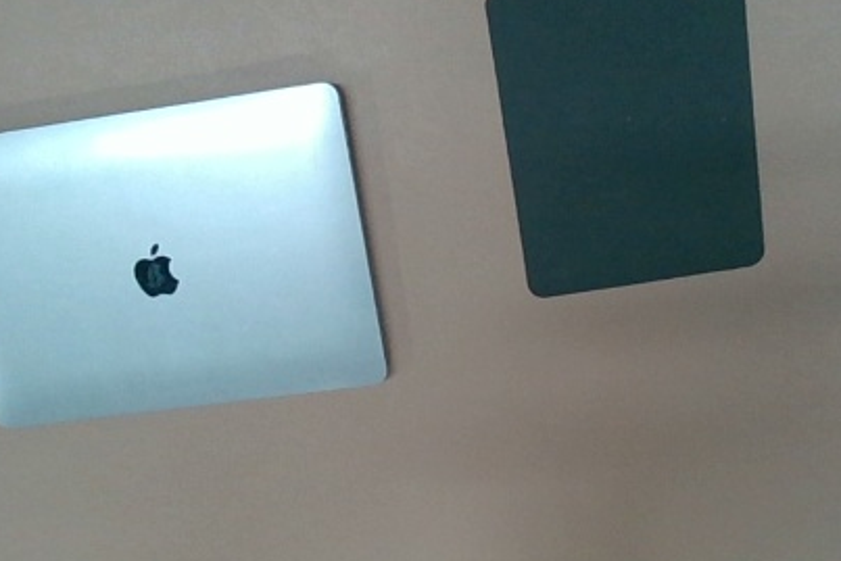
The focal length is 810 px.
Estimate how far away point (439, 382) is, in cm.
59.2
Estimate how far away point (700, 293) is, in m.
0.57
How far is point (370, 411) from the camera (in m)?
0.60
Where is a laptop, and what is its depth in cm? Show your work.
Location: (167, 257)
Opposite edges: (125, 113), (171, 407)
Span in pixels = sqrt((171 - 125)**2 + (407 - 113)**2) = 298 px
Real span ~ 21.1 cm
Depth = focal length * real span / span in pixels = 810 * 21.1 / 298 = 57.4 cm
